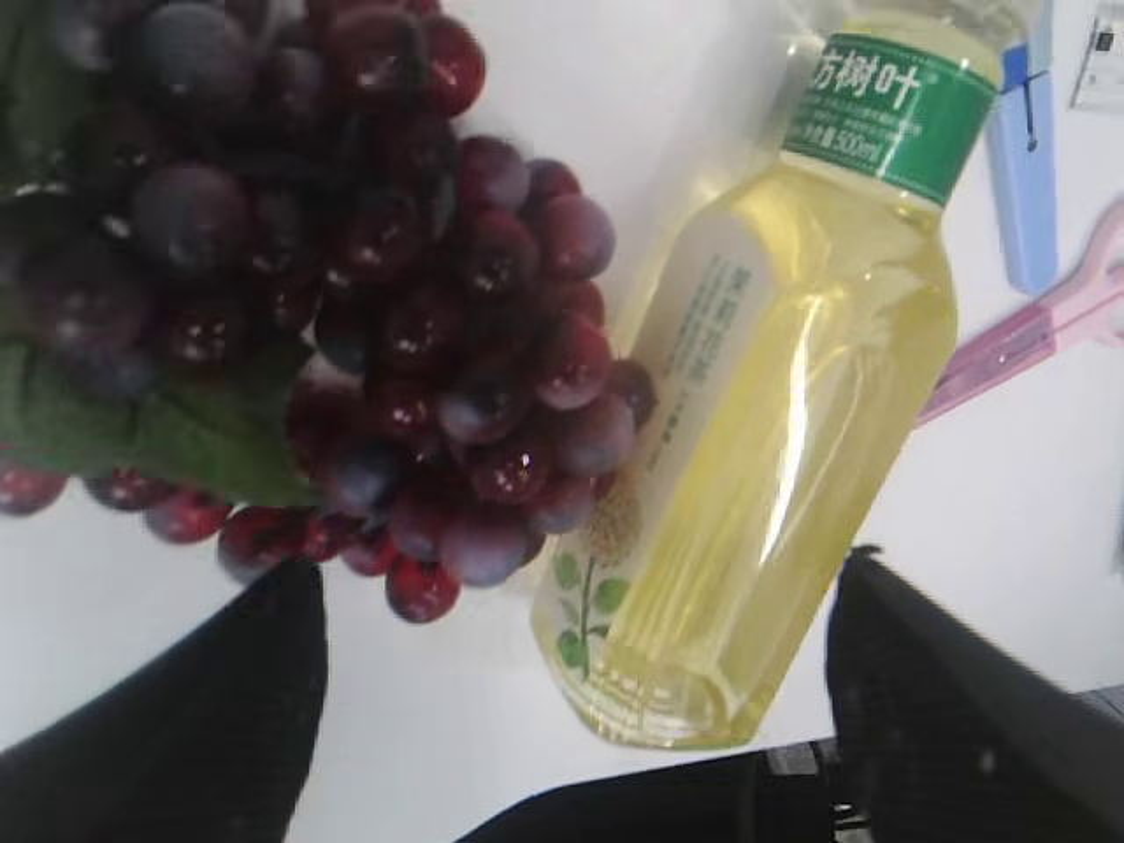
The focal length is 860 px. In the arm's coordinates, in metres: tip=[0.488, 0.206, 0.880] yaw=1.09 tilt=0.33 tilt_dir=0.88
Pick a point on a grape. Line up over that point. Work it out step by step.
Grape: at (599, 434)
Going straight down, the gripper lands at: (484, 438)
Offset right in the image ≈ 0.026 m
Offset up in the image ≈ -0.005 m
Image right, in the arm's axes = (cos(yaw), sin(yaw)) = (cos(1.09), sin(1.09)) = (0.462, 0.887)
Image up, in the arm's axes = (-sin(yaw), cos(yaw)) = (-0.887, 0.462)
Move = offset right × image right + offset up × image up = 0.026 × (0.462, 0.887) + (-0.005) × (-0.887, 0.462) = (0.016, 0.021) m
New position = tip + move = (0.488, 0.206) + (0.016, 0.021) = (0.504, 0.227) m
Distance to move = √(0.016² + 0.021²) = 0.026 m
Lined up already (within 0.02 m)? 0.026 ≥ 0.02, so no
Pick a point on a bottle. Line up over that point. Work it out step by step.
Bottle: at (798, 338)
Going straight down, the gripper lands at: (484, 438)
Offset right in the image ≈ 0.072 m
Offset up in the image ≈ 0.011 m
Image right, in the arm's axes = (cos(yaw), sin(yaw)) = (cos(1.09), sin(1.09)) = (0.462, 0.887)
Image up, in the arm's axes = (-sin(yaw), cos(yaw)) = (-0.887, 0.462)
Move = offset right × image right + offset up × image up = 0.072 × (0.462, 0.887) + 0.011 × (-0.887, 0.462) = (0.024, 0.069) m
New position = tip + move = (0.488, 0.206) + (0.024, 0.069) = (0.512, 0.275) m
Distance to move = √(0.024² + 0.069²) = 0.073 m
Lined up already (within 0.02 m)? 0.073 ≥ 0.02, so no
